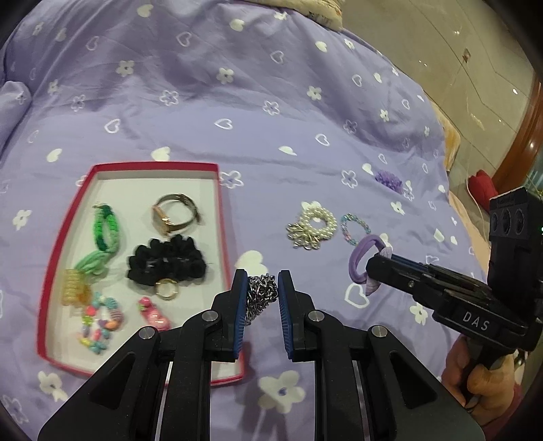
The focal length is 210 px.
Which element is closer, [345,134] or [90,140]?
[90,140]

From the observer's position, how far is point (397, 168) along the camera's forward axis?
585 mm

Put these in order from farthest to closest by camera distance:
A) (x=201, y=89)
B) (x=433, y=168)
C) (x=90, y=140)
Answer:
(x=433, y=168)
(x=201, y=89)
(x=90, y=140)

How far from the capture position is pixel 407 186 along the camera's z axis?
0.58 m

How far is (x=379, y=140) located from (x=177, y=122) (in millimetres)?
584

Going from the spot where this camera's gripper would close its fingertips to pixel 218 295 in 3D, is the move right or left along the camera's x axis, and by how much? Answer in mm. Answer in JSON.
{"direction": "left", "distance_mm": 21}

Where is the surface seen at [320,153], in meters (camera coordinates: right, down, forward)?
(0.132, -0.157, 0.445)

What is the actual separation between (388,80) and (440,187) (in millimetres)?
478

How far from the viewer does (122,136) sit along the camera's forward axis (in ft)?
1.04

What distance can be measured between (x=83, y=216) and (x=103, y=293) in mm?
124

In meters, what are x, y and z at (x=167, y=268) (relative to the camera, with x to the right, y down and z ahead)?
(-0.097, 0.046, 0.196)

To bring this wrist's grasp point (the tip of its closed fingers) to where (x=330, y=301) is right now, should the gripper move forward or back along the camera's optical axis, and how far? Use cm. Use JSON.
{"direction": "forward", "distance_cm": 9.9}

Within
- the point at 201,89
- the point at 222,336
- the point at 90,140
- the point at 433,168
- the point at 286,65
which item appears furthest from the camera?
the point at 433,168

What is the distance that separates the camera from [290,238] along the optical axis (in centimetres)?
28.4

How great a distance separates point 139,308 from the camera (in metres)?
0.17

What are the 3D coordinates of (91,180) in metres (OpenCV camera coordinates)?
(-0.266, -0.066, 0.243)

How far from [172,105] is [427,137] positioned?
862mm

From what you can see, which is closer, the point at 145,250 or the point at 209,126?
the point at 145,250

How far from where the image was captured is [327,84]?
0.47 metres

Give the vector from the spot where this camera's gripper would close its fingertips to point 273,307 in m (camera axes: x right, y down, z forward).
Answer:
(0.012, 0.054, 0.079)

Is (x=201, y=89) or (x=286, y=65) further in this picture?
(x=286, y=65)

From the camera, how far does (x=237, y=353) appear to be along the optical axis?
0.07 metres

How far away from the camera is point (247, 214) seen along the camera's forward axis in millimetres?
295

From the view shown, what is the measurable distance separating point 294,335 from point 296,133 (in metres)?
0.47

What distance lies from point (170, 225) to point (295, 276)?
16.1 centimetres

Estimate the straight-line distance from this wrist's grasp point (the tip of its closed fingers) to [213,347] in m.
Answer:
0.07

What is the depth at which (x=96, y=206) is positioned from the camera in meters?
0.22
